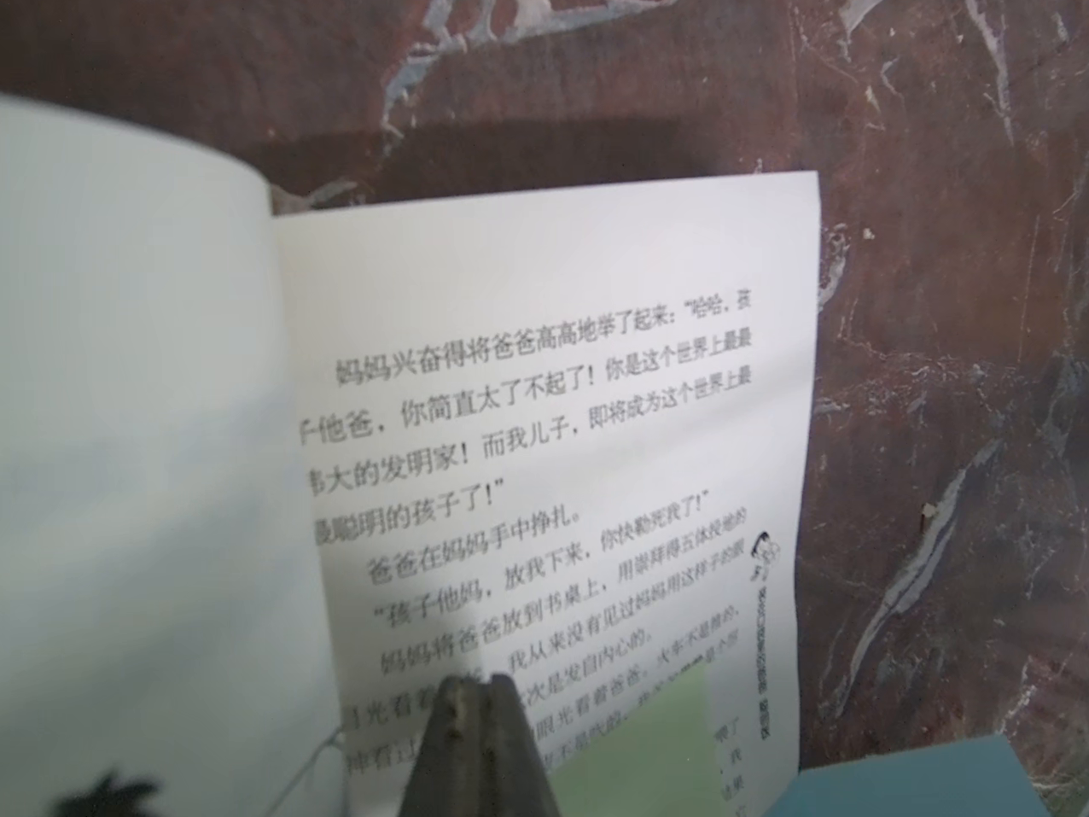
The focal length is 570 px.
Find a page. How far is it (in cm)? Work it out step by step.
Pixel: (556, 351)
Edge pixels: (544, 191), (606, 729)
Apparent span = √((606 − 544)² + (729 − 191)²) = 542 px
Real span ≈ 10.2 cm
Depth = focal length × real span / apparent span = 570 × 10.2 / 542 = 10.7 cm
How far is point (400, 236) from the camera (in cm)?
8.8
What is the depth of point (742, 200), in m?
0.122
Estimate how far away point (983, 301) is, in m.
0.220
